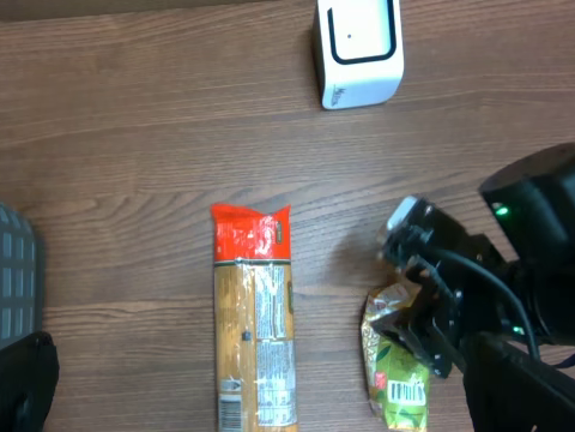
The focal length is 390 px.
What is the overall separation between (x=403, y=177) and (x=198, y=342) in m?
0.308

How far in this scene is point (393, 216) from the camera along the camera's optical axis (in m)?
0.324

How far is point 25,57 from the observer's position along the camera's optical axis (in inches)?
18.93

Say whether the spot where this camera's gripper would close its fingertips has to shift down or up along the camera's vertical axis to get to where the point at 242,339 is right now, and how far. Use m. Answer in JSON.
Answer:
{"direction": "down", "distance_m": 0.093}

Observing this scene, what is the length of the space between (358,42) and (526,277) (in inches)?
11.60

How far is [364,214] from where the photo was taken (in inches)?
18.48

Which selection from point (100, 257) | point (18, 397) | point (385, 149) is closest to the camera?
point (18, 397)

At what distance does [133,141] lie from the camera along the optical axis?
468 mm

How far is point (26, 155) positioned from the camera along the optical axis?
17.91 inches

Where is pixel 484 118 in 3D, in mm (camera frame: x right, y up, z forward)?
(244, 122, 504)

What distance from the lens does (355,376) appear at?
0.432 metres

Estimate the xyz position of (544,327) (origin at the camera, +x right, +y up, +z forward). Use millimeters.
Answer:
(164, -71, 262)

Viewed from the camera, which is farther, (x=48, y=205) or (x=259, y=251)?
(x=48, y=205)

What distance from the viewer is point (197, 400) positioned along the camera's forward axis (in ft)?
1.361

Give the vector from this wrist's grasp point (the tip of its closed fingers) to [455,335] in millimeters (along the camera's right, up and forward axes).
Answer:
(137, -57, 212)

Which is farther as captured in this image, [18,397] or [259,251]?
[259,251]

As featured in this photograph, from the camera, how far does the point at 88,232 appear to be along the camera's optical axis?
44.2 cm

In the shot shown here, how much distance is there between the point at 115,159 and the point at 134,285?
0.512 feet

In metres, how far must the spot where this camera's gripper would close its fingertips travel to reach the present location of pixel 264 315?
0.317

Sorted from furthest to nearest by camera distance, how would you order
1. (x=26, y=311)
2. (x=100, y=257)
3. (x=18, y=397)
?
(x=100, y=257) > (x=26, y=311) > (x=18, y=397)

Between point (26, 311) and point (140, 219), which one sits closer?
point (26, 311)

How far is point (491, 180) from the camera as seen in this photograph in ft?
0.861

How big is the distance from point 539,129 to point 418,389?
0.350 metres

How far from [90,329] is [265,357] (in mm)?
202

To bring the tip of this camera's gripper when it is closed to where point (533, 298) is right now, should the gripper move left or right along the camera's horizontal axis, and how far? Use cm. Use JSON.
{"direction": "right", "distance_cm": 16.8}

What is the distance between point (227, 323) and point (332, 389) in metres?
0.137

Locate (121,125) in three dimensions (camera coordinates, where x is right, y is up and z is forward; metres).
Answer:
(-0.208, 0.113, 0.471)
